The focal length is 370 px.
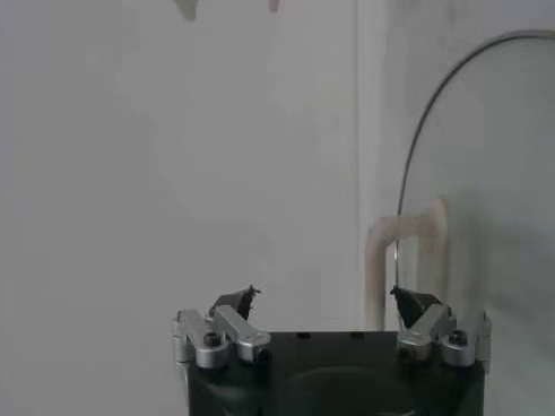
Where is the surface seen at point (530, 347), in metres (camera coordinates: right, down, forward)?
(0.130, 0.072, 0.181)

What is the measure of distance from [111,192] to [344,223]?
33.3 cm

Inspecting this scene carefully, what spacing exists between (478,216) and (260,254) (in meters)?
0.369

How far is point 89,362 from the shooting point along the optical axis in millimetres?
527

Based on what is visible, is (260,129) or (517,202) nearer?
(517,202)

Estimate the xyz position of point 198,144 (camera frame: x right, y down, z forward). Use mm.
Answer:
(-110, -90, 532)

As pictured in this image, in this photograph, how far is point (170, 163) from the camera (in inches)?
20.71

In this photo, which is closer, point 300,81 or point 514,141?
point 514,141

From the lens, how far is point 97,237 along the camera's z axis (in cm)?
52.0

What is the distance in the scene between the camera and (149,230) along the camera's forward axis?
1.745 ft

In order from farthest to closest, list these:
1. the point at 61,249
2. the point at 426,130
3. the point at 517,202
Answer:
1. the point at 61,249
2. the point at 426,130
3. the point at 517,202

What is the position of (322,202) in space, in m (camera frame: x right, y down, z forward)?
(0.069, -0.008, 0.562)

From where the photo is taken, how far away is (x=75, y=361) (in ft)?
1.726

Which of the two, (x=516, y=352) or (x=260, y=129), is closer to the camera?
(x=516, y=352)

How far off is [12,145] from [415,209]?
50.0cm

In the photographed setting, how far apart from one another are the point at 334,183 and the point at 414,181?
0.231 meters

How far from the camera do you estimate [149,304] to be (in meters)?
0.542

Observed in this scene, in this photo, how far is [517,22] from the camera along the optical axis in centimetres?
18.9

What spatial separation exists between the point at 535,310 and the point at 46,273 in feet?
1.802

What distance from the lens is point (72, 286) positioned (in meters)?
0.519

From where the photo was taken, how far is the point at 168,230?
53.7 cm

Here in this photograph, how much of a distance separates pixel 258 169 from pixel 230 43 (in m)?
0.177

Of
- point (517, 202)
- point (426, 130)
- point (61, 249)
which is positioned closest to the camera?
point (517, 202)
